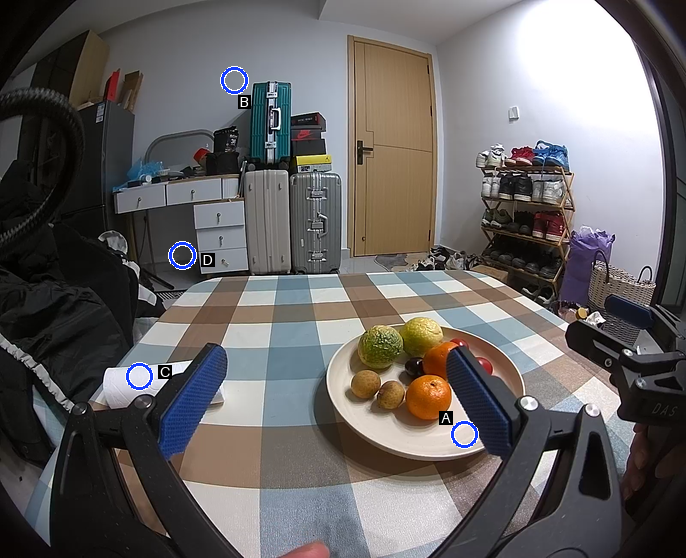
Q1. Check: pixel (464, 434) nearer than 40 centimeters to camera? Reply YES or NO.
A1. YES

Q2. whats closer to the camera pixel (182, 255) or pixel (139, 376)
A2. Pixel (139, 376)

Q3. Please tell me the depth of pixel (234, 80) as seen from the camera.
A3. About 176 centimeters

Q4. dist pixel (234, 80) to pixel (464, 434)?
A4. About 260 centimeters

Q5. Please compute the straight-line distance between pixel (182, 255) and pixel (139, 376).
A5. About 221 centimeters

